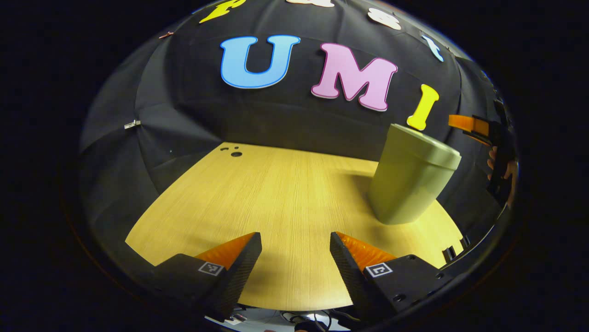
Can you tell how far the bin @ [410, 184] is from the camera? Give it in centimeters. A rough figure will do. Close to 26 cm.
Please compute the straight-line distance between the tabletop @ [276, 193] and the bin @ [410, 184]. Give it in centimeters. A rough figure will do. Just about 38 cm.
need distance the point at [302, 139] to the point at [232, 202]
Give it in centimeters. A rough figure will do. Estimated: 46 cm.
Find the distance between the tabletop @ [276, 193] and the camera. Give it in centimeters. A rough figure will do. The tabletop @ [276, 193] sits about 46 cm away.
